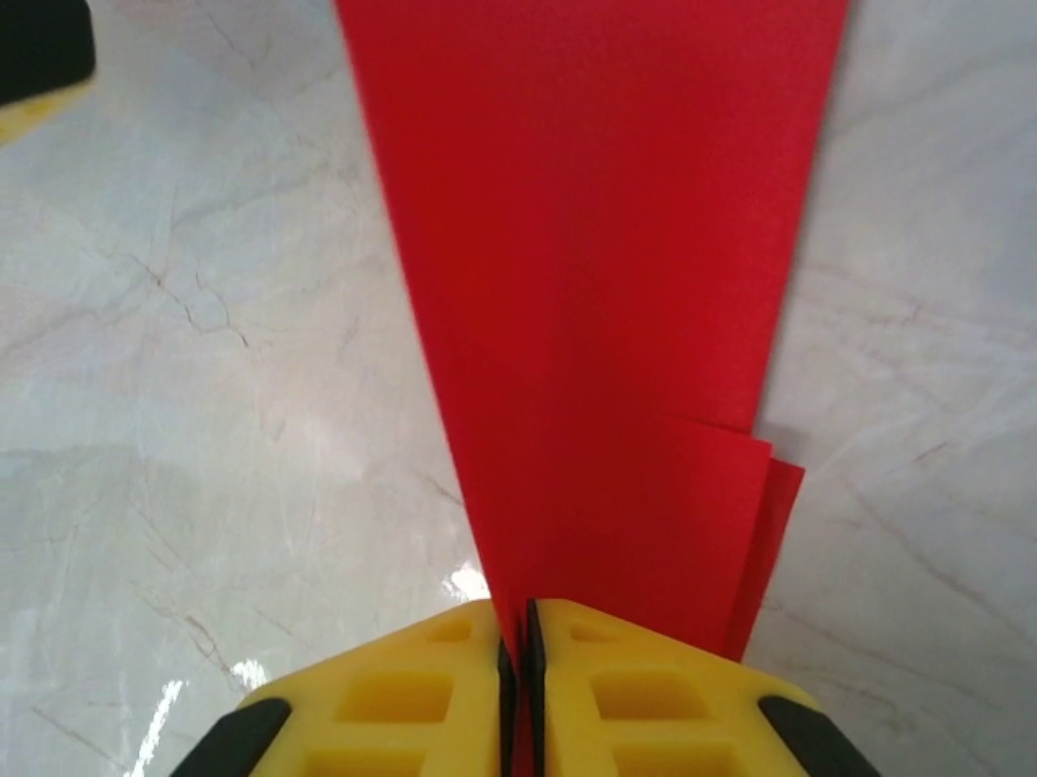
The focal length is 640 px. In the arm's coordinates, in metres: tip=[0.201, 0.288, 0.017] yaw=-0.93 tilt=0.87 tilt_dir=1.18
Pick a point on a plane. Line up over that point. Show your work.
Plane: at (598, 324)
Where the gripper would land: (549, 625)
Offset right in the image ≈ 0.012 m
Offset up in the image ≈ 0.046 m
Image right, in the arm's axes = (cos(yaw), sin(yaw)) = (cos(-0.93), sin(-0.93)) = (0.598, -0.802)
Image up, in the arm's axes = (-sin(yaw), cos(yaw)) = (0.802, 0.598)
Move = offset right * image right + offset up * image up = 0.012 * (0.598, -0.802) + 0.046 * (0.802, 0.598) = (0.044, 0.018) m
Goal = tip + move = (0.201, 0.288) + (0.044, 0.018) = (0.245, 0.306) m
Distance to move = sqrt(0.044^2 + 0.018^2) = 0.048 m
Lined up already (within 0.02 m)? 0.048 >= 0.02, so no
